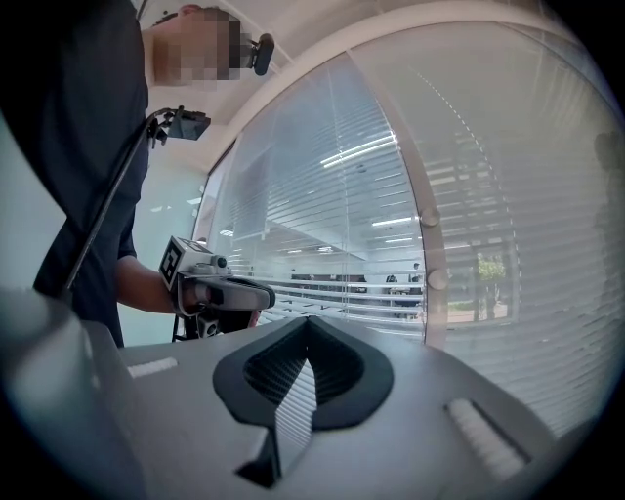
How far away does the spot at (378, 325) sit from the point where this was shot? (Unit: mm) Roughly 238 millimeters.
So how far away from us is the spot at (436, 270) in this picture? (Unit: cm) Roughly 18.1 centimeters.
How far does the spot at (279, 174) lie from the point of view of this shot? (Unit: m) Roughly 0.523 meters.
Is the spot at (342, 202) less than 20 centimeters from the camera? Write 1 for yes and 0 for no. 0
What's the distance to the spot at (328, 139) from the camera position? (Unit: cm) Roughly 41.3 centimeters.
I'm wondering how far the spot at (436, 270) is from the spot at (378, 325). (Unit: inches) Roughly 5.5 inches.
